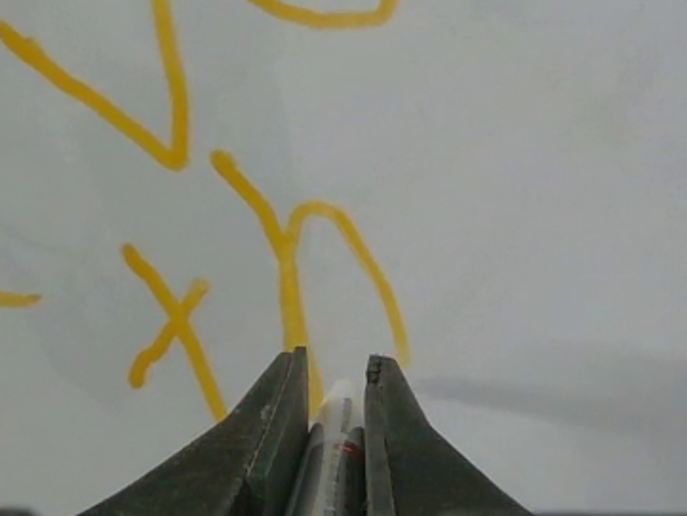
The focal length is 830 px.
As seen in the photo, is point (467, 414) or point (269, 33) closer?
point (269, 33)

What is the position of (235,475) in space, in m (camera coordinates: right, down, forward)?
(-0.012, 0.024, 0.091)

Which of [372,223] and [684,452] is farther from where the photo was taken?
[684,452]

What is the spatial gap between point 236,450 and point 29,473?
0.438 ft

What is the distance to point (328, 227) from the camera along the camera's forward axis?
0.672ft

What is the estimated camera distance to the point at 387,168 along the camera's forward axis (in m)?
0.203

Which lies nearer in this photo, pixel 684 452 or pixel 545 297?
pixel 545 297

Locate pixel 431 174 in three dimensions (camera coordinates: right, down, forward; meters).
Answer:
(0.022, -0.021, 0.205)

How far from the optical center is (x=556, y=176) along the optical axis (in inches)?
8.25

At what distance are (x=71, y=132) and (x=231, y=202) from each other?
0.039m

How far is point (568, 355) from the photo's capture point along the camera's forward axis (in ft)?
0.736

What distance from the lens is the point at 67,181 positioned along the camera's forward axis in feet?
0.633

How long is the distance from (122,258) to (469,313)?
8.9 cm

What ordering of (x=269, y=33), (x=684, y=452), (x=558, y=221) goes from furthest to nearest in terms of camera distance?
(x=684, y=452) > (x=558, y=221) > (x=269, y=33)

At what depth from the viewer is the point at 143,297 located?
203 millimetres

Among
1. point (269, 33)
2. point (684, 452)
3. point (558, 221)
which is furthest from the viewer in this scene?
point (684, 452)

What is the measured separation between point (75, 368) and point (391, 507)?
0.467ft

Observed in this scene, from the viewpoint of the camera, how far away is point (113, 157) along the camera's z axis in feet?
0.634

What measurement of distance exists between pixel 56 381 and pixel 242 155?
7.3 centimetres

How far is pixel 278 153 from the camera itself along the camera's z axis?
19.8 cm

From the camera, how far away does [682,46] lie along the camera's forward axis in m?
0.205

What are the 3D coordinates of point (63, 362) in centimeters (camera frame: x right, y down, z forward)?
(-6.8, 2.6, 20.4)

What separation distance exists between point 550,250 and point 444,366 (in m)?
0.042
